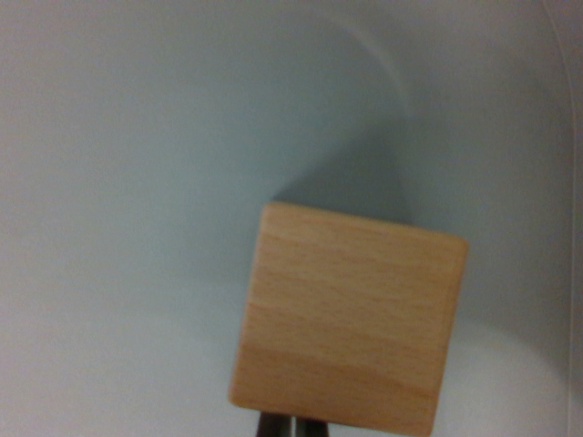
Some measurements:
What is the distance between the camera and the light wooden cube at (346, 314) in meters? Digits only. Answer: 0.118
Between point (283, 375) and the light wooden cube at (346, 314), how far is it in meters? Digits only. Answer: 0.019
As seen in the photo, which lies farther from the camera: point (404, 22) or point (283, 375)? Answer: point (404, 22)
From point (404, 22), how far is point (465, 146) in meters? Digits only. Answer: 0.037
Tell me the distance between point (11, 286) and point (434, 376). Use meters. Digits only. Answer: 0.114
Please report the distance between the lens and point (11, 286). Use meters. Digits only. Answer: 0.154
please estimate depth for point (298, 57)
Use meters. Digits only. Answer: 0.149
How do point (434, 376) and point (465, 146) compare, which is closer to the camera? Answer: point (434, 376)
